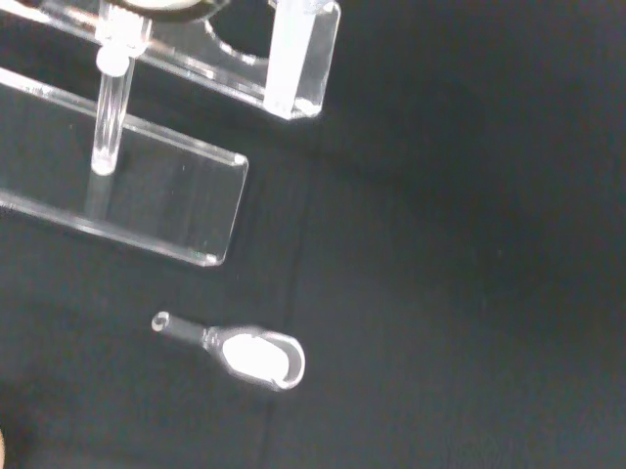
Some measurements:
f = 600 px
A string stretched from the point at (x=200, y=114) to the point at (x=133, y=388) would measure 8.7 inches.
The depth of the point at (x=133, y=388) is 15.0 inches.
The camera's distance to the point at (x=360, y=245) comes out to 19.4 inches.
The point at (x=315, y=382) appears at a camera distance of 16.9 inches.
In camera coordinates, the point at (x=252, y=174) has a depth of 18.9 inches.
From the viewpoint of this photo, the point at (x=200, y=114) is 19.0 inches away.
The 3D distance between the point at (x=57, y=445) and the point at (x=252, y=174) comes to 9.3 inches.
